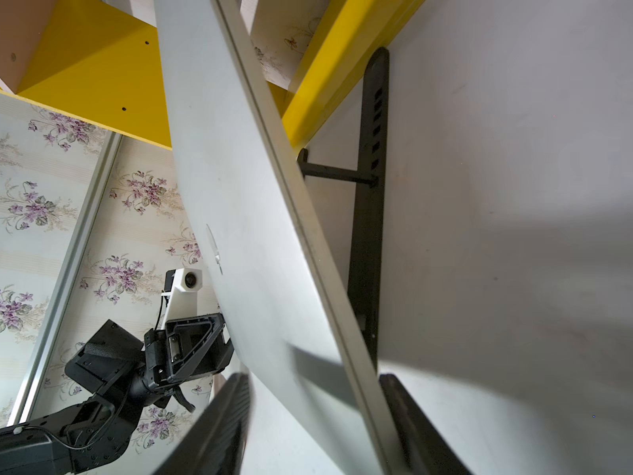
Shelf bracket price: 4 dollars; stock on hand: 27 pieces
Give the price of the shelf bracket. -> 4 dollars
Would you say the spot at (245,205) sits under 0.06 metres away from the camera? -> No.
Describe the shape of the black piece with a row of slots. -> It is a long, narrow strip with a rounded end.
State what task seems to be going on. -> A gripper seems to be grasping or moving a flat, pale panel.
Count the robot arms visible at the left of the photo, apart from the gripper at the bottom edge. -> One
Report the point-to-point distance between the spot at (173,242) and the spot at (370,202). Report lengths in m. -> Between the spot at (173,242) and the spot at (370,202), the distance is 0.725 metres.
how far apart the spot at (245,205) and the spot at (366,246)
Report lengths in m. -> The straight-line distance between the spot at (245,205) and the spot at (366,246) is 0.108 metres.
